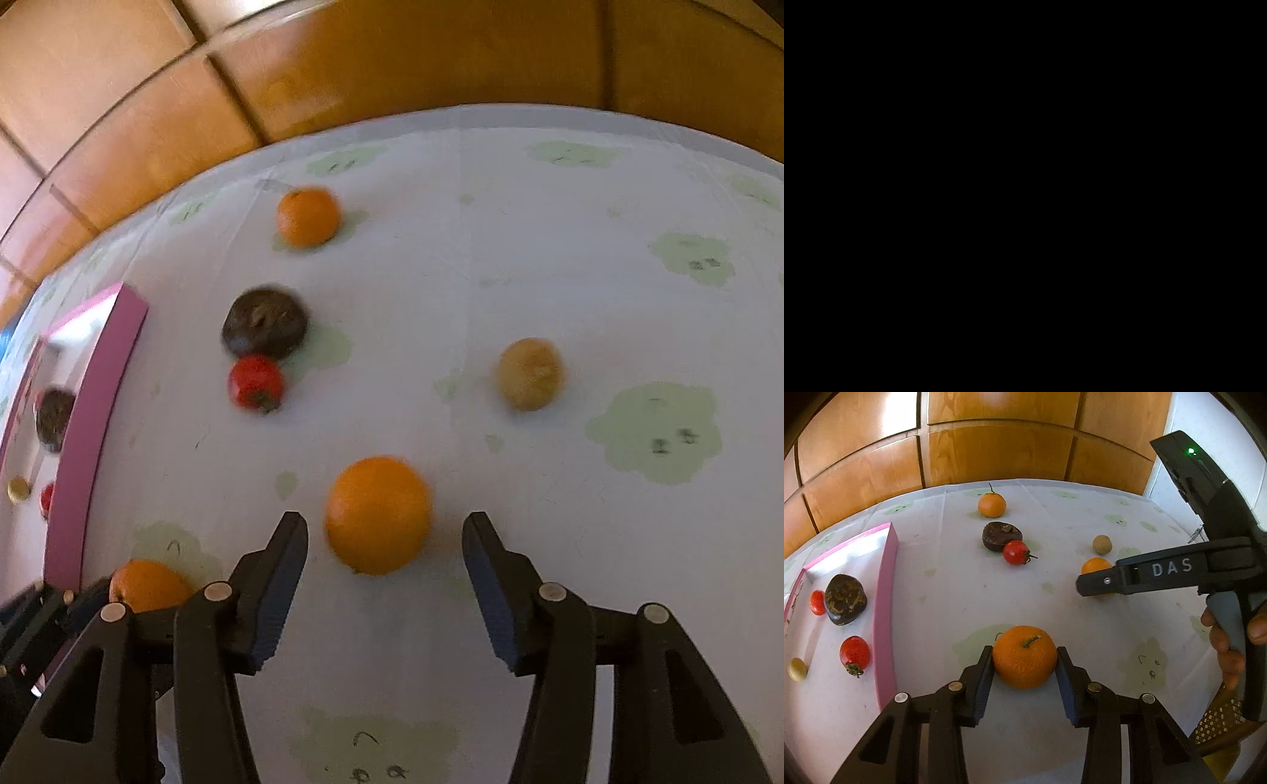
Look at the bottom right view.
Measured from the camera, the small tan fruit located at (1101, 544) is 21 centimeters away.
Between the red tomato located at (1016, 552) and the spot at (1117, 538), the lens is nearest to the red tomato located at (1016, 552).
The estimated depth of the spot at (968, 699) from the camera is 7 centimeters.
